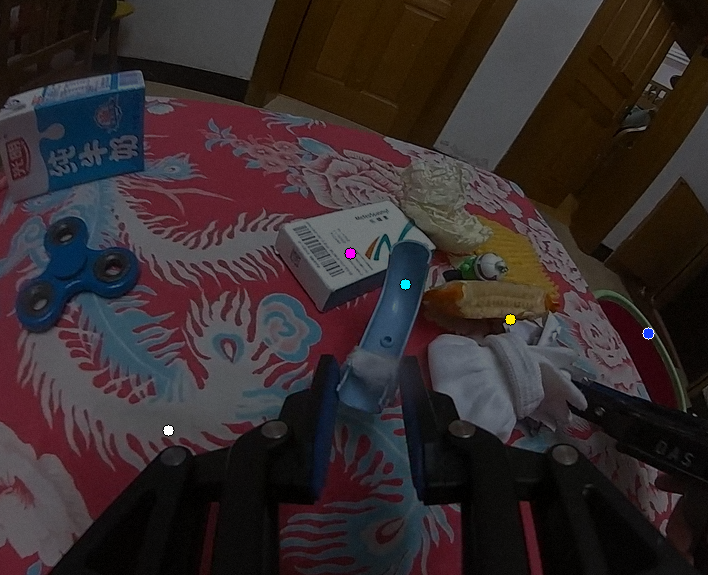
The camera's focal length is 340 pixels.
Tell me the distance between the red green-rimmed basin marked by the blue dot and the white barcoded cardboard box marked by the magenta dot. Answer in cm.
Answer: Roughly 50.7 cm.
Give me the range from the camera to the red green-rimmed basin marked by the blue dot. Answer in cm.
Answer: Close to 37.8 cm.
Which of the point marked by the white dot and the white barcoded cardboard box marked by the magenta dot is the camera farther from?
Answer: The white barcoded cardboard box marked by the magenta dot, I'd say.
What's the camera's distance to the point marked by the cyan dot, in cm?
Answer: Its depth is about 14.0 cm.
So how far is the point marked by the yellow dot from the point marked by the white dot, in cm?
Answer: Looks like 19.0 cm.
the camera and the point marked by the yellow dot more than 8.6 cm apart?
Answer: yes
